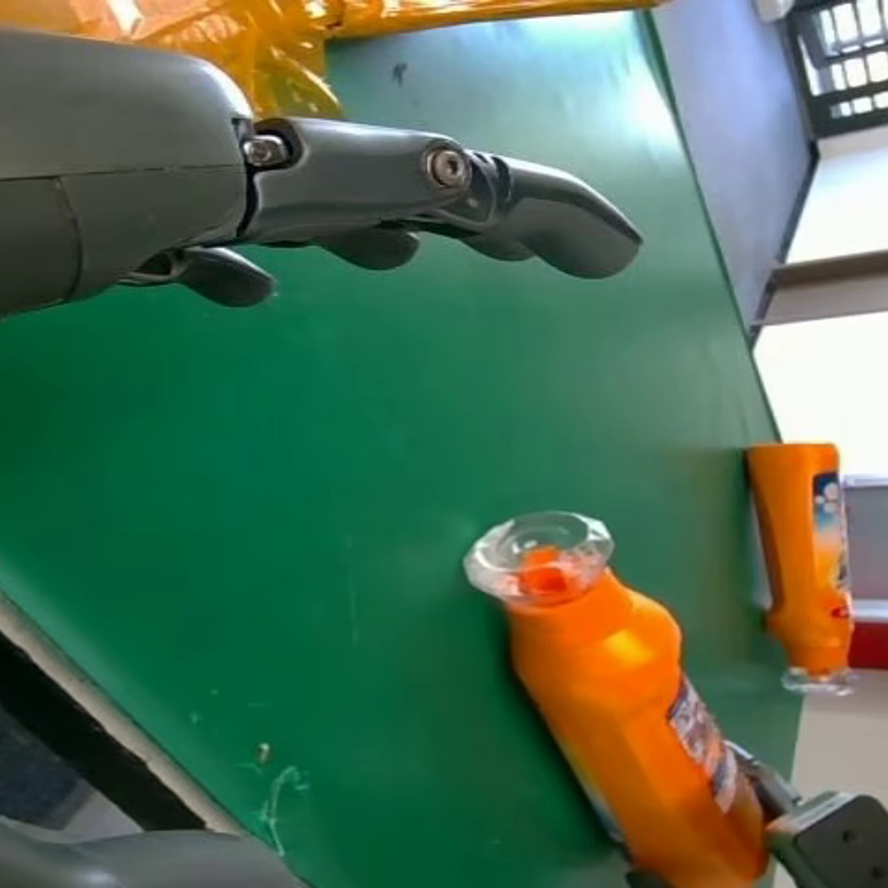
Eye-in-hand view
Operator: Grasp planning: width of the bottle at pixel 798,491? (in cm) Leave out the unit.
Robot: 5.2
